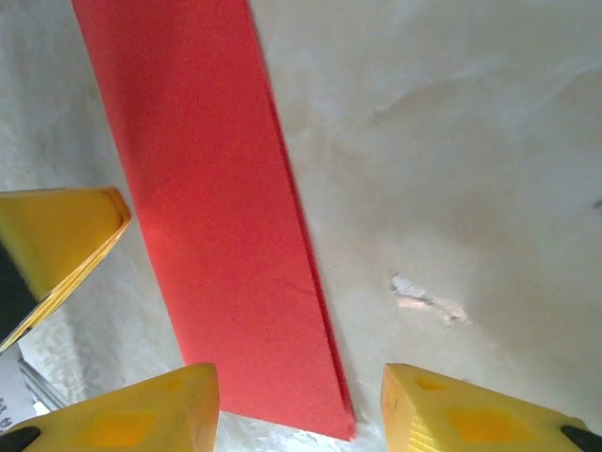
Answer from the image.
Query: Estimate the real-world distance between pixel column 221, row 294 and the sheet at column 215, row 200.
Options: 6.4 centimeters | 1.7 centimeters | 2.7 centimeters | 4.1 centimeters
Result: 4.1 centimeters
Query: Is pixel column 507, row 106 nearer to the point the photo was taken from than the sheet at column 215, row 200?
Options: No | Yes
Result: Yes
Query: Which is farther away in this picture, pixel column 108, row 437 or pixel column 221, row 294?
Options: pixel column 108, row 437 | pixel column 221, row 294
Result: pixel column 221, row 294
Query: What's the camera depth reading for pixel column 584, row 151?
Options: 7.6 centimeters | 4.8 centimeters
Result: 7.6 centimeters
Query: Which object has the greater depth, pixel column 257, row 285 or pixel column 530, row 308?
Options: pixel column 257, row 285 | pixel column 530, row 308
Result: pixel column 257, row 285
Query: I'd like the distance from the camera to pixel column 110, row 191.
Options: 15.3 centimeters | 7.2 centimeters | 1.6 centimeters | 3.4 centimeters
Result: 15.3 centimeters
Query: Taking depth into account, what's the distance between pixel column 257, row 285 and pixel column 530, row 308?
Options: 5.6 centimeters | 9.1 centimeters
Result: 9.1 centimeters
